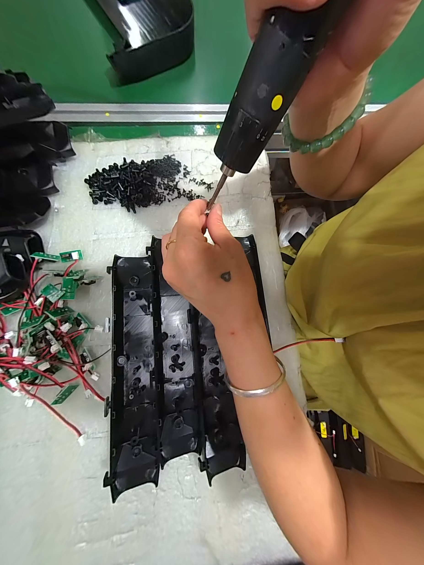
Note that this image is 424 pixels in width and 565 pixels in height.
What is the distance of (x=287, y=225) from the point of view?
962 mm

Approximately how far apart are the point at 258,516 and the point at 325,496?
14.5 centimetres

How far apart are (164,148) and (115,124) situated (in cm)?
10.6

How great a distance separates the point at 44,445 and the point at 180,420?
0.542ft

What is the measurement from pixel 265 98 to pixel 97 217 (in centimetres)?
26.9

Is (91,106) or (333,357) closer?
(333,357)

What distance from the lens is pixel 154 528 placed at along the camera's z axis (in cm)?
20.5

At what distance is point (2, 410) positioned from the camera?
0.718 feet

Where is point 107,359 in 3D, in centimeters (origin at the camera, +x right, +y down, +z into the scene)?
(-13.5, 10.1, 23.1)

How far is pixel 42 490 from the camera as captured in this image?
0.205m

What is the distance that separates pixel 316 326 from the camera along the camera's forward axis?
0.205m

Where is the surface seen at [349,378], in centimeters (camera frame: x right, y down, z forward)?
(15.8, 11.0, 20.4)

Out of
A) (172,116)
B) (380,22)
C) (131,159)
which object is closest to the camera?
(380,22)

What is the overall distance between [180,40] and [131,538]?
0.723 m

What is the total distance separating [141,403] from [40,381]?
4.94 inches

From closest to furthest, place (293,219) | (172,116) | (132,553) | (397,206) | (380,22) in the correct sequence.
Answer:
(380,22) → (397,206) → (132,553) → (172,116) → (293,219)

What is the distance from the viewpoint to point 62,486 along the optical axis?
0.207 m

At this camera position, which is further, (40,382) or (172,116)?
(172,116)

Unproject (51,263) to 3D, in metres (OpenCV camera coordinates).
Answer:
(-0.232, -0.028, 0.257)

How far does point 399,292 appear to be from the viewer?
13.1 cm

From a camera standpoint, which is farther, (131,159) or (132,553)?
(131,159)

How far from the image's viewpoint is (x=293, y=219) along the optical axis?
0.956 meters

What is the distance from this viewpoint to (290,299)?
0.807ft
